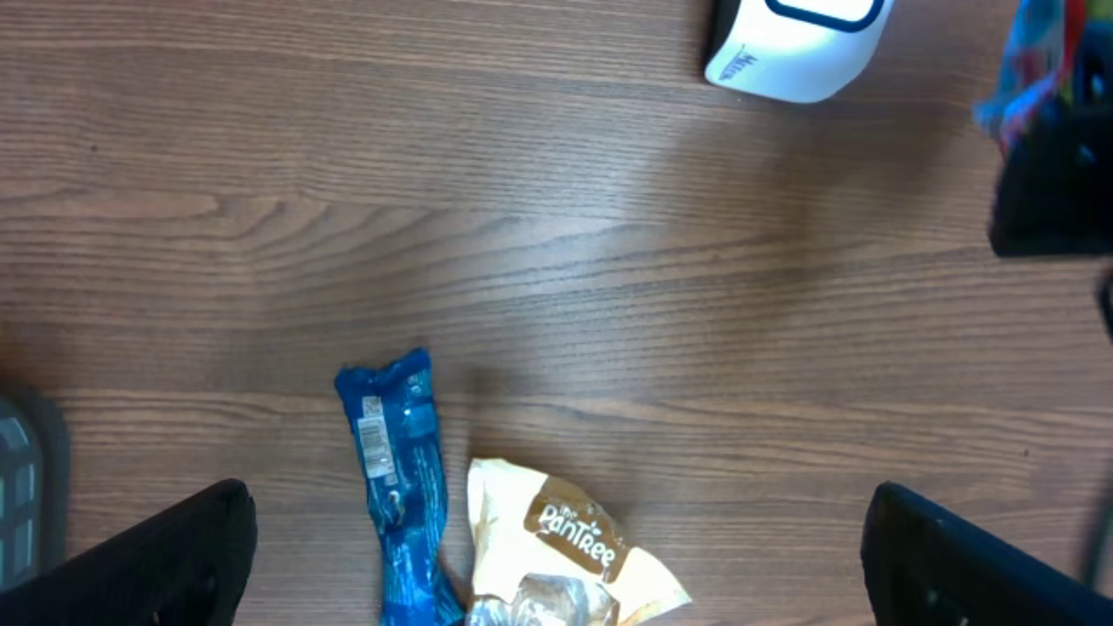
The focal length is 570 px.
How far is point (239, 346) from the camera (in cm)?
35.7
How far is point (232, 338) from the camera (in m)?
0.36
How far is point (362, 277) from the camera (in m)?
0.36
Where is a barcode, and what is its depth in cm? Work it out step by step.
Pixel: (373, 425)
Opposite edges: (365, 397), (381, 477)
Apparent span = √((381 - 365)² + (477 - 397)²) = 82 px
Real span ≈ 4.9 cm
Depth = focal length × real span / apparent span = 570 × 4.9 / 82 = 34.1 cm
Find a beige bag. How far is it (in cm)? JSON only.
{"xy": [562, 572], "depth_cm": 34.6}
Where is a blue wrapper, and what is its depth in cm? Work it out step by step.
Pixel: (385, 393)
Opposite edges: (368, 496), (445, 485)
Apparent span = √((445 - 368)² + (496 - 485)²) = 78 px
Real span ≈ 4.6 cm
Depth = focal length × real span / apparent span = 570 × 4.6 / 78 = 33.6 cm
